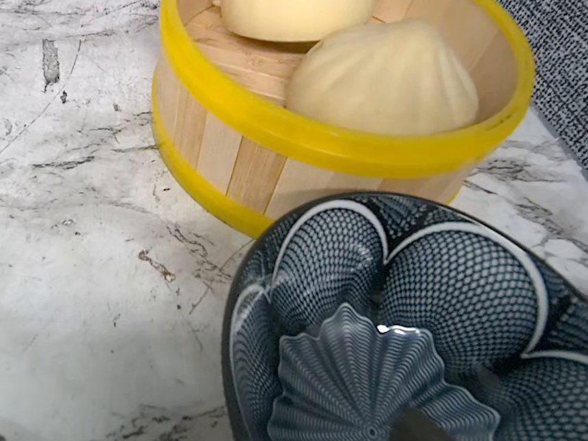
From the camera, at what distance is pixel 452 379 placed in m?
0.179

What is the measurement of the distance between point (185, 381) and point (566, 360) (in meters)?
0.117

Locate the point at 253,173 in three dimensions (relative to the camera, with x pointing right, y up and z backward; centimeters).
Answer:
(-1.7, 1.8, -18.4)

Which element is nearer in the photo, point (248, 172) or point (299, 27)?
point (248, 172)

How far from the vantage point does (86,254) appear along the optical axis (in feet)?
0.602

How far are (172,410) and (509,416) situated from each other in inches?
4.17

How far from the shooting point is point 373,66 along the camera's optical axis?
21.2cm

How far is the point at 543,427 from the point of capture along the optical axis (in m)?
0.165

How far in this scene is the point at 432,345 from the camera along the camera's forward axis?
0.179m

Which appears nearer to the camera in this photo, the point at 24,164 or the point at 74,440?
the point at 74,440

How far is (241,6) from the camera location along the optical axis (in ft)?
0.724

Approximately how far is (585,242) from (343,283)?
0.145 meters

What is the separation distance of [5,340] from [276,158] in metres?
0.121

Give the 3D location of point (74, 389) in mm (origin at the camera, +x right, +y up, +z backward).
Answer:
(-78, -57, -155)

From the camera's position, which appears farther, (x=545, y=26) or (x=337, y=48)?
(x=545, y=26)

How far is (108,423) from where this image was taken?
15.3cm

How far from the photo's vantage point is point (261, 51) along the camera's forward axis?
0.238 m

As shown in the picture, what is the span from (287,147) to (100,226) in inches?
3.55

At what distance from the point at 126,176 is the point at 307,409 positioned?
125 mm

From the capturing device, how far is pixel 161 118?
0.671 ft

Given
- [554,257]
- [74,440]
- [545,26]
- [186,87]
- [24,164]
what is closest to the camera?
[74,440]

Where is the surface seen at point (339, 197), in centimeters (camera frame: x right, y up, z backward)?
(1.3, 0.8, -16.2)

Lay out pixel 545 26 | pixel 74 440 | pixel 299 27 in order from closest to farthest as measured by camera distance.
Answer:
pixel 74 440
pixel 299 27
pixel 545 26
